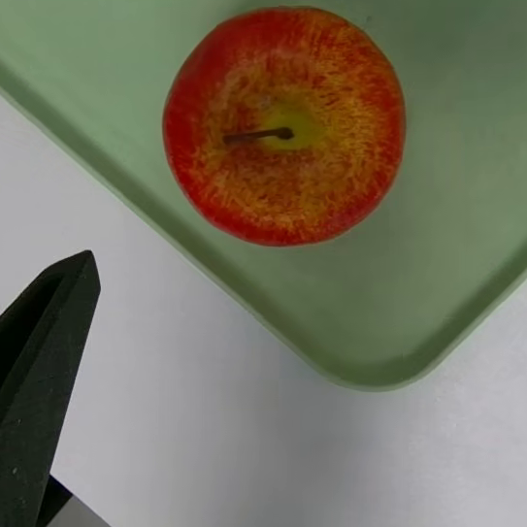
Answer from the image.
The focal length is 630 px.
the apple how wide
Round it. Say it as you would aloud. seven centimetres
